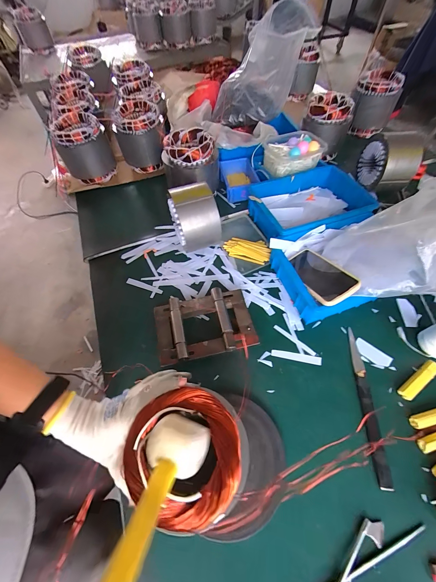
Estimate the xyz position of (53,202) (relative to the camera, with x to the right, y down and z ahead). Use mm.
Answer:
(-1385, -749, 2089)

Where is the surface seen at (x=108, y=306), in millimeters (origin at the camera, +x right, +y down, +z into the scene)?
(-263, 36, 592)

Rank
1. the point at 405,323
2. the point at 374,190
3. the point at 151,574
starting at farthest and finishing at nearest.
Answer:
the point at 374,190
the point at 405,323
the point at 151,574

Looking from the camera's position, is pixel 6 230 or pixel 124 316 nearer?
pixel 124 316

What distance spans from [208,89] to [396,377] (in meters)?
0.967

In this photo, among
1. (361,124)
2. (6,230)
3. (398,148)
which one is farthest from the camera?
(6,230)

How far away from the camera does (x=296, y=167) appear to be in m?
0.716

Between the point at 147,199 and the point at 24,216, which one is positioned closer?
the point at 147,199

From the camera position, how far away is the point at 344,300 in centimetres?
47.7

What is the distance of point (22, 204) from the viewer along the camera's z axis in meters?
2.126

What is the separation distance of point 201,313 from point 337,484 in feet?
1.255

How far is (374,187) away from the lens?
2.387ft

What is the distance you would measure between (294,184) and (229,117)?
1.016 ft

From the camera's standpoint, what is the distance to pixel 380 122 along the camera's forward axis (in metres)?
0.916

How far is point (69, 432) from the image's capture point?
30.3 centimetres

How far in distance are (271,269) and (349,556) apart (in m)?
0.509

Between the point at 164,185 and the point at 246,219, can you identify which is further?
the point at 164,185

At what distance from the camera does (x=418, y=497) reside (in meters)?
0.384

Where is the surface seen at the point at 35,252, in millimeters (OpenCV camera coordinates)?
(-1344, -282, 1827)

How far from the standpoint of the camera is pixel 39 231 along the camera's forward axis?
1.944 m

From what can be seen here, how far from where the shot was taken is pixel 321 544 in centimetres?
35.8

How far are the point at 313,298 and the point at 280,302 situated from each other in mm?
95

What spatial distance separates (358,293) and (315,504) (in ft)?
1.169
